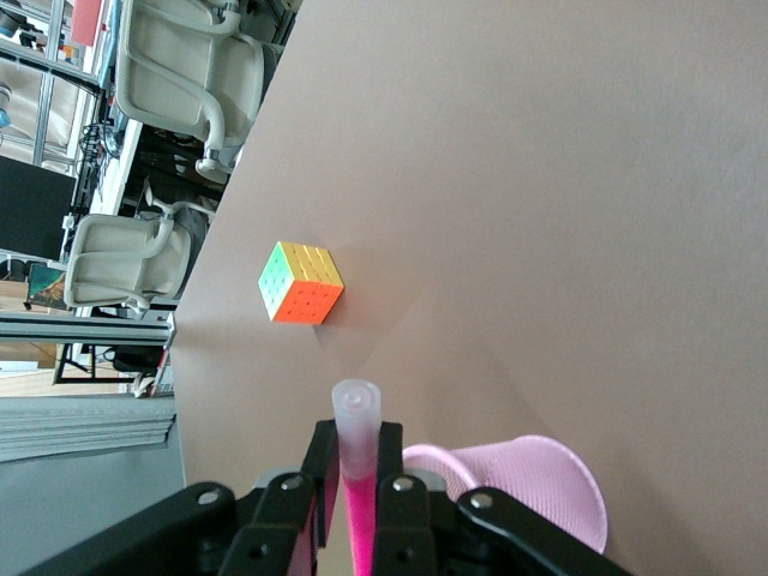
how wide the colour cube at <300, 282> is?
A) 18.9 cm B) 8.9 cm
B
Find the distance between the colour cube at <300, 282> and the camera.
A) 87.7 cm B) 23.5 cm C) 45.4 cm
C
